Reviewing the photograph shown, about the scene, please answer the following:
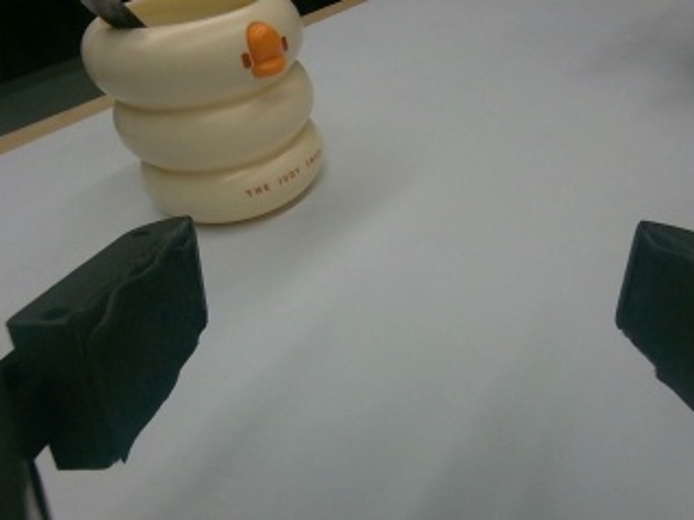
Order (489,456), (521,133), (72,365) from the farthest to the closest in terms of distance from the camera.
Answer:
(521,133) → (489,456) → (72,365)

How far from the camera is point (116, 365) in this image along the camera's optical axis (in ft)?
0.233

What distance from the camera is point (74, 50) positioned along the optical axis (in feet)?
5.120

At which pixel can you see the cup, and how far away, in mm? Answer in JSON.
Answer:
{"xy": [211, 107], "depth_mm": 214}

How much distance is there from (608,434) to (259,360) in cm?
12.5

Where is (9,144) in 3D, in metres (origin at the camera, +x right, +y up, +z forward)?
(-0.294, 0.102, 0.429)

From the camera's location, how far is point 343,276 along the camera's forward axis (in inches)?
8.48

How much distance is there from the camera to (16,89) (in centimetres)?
147.2

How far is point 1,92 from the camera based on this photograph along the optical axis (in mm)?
1444

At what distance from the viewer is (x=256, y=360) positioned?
0.185m

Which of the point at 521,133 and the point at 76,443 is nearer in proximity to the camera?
the point at 76,443

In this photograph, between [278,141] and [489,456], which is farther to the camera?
[278,141]

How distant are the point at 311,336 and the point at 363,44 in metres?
0.376

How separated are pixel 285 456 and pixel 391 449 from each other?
3.4cm

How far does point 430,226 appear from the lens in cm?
23.5

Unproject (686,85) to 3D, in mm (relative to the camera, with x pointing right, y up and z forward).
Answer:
(246, 127, 323)

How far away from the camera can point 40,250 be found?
26.4 centimetres

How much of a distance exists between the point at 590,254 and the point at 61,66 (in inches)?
70.42
